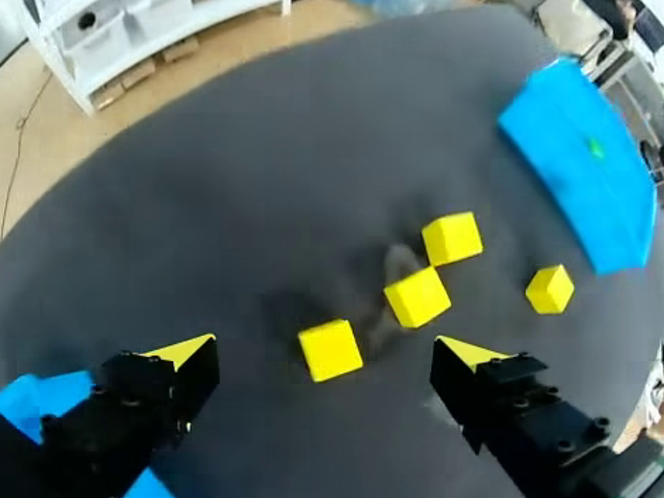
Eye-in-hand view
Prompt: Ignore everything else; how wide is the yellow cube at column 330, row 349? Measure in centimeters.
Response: 3.1 cm

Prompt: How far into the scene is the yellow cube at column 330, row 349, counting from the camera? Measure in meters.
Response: 0.164 m

